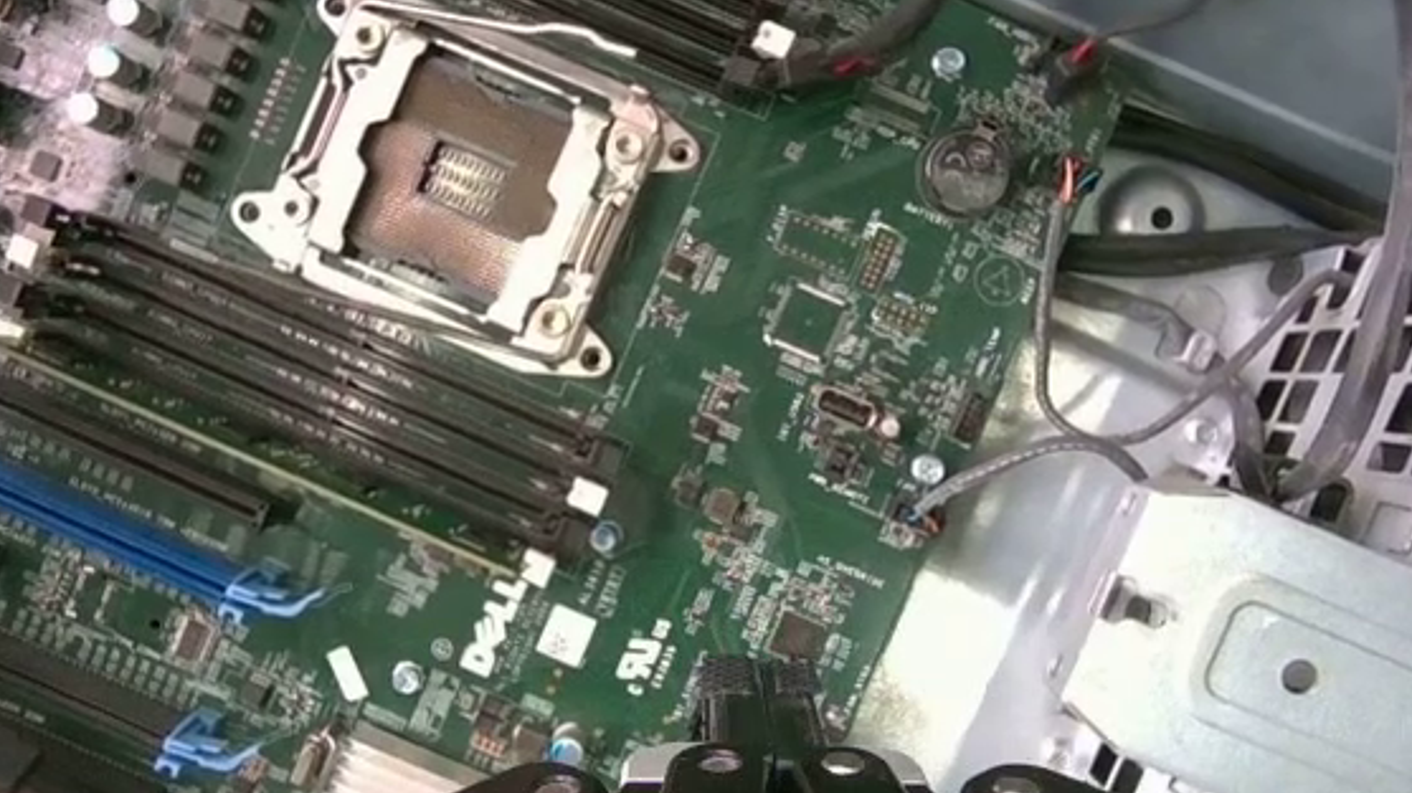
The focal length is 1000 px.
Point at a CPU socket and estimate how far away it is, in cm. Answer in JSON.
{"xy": [462, 173], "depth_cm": 24.8}
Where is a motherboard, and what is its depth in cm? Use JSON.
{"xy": [411, 355], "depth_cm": 24.7}
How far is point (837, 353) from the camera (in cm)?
24.9
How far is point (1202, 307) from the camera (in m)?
0.27
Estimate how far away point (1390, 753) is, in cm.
16.9
